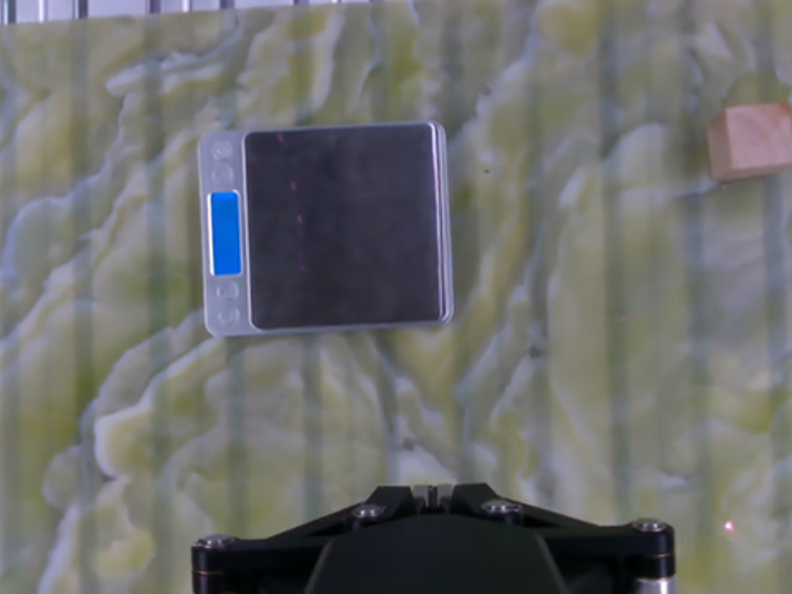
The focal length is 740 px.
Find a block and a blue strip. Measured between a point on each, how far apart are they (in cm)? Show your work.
Block: pixel (749, 132), depth ≈ 35.7 cm
Blue strip: pixel (225, 200), depth ≈ 38.4 cm
Difference in the image plane ≈ 26.0 cm
Depth difference = 38.4 - 35.7 = 2.7 cm
Distance = √(difference in the image plane² + depth difference²) = √(26.0² + 2.7²) = 26.1 cm
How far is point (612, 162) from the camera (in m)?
0.389
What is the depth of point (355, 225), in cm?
37.8
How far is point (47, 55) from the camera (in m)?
0.403
